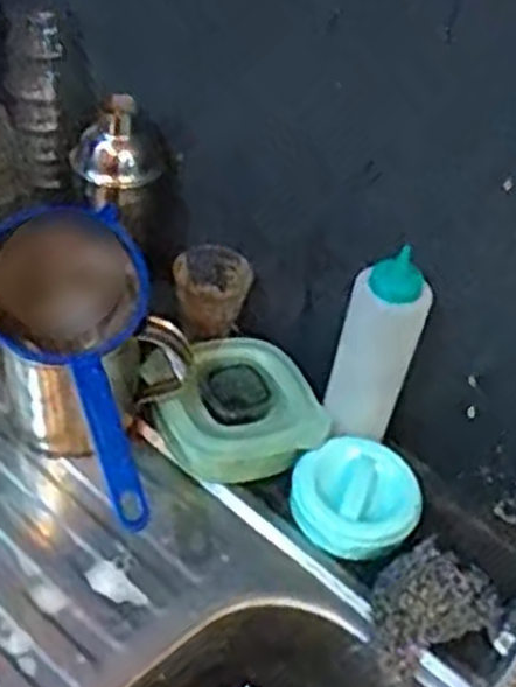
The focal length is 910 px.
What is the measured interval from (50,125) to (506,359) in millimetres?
478

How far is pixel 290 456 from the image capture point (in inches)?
29.89

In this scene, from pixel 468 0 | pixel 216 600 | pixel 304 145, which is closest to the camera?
pixel 468 0

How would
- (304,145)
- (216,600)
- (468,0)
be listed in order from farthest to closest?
(304,145) → (216,600) → (468,0)

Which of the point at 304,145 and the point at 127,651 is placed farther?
the point at 304,145

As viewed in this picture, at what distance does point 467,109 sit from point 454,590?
34.6cm

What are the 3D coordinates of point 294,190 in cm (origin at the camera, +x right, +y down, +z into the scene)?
(3.2, -13.6, 80.9)

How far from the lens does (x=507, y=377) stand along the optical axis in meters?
0.722

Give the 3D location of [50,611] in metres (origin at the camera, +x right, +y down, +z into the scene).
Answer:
(-0.152, 0.197, 0.664)

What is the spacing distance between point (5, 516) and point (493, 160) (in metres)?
0.503

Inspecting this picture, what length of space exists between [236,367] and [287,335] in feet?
0.282

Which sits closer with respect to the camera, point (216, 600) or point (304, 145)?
point (216, 600)

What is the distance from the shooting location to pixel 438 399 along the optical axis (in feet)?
2.553

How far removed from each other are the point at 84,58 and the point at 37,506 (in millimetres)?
408

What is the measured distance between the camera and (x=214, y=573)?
693 mm

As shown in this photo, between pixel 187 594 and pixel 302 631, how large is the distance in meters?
0.121

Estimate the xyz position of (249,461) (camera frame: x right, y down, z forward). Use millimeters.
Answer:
(-8, 95, 740)

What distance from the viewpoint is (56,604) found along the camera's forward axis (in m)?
0.668

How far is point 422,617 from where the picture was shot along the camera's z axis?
663mm

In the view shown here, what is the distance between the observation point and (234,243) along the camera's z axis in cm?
85.5

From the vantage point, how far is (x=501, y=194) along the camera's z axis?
633mm

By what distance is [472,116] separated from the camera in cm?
63.6
